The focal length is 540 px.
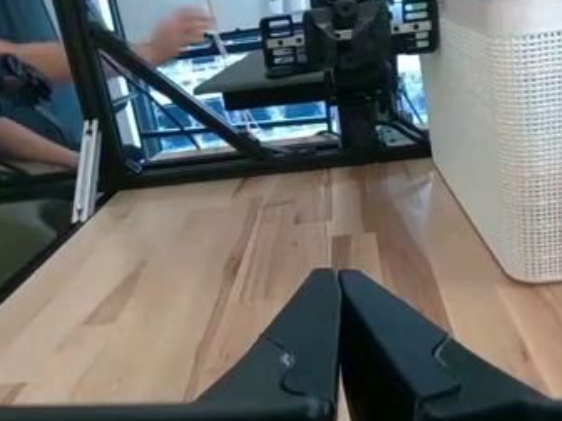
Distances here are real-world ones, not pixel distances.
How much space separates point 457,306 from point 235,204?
0.34m

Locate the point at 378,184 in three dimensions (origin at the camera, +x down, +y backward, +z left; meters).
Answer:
(-0.033, -0.684, -0.124)

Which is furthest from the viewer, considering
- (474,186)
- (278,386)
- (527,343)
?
(474,186)

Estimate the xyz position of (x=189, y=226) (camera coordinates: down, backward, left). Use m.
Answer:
(0.018, -0.645, 0.107)

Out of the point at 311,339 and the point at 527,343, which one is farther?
the point at 527,343

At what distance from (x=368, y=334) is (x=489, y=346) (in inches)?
12.84

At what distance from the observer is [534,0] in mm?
333

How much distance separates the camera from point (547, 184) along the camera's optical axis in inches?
15.38

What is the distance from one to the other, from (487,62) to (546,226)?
0.441 ft

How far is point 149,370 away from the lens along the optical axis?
1.309 feet

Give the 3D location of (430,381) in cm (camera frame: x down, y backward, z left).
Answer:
(2.0, -6.3, -1.7)

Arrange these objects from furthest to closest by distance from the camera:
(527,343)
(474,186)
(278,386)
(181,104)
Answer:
(181,104) → (474,186) → (527,343) → (278,386)

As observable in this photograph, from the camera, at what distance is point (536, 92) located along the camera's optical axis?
0.36m

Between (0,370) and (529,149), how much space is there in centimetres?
43.1

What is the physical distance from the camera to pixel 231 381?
0.06 m

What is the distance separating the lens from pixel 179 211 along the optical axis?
0.70 metres

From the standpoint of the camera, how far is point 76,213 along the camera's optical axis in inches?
28.43

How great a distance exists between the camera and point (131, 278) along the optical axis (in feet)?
1.77

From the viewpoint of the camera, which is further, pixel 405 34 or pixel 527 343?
pixel 405 34

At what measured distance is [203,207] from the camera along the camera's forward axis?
699 mm

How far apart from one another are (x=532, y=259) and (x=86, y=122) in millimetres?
618

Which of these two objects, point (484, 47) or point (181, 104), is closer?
point (484, 47)

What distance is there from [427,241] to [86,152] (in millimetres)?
490
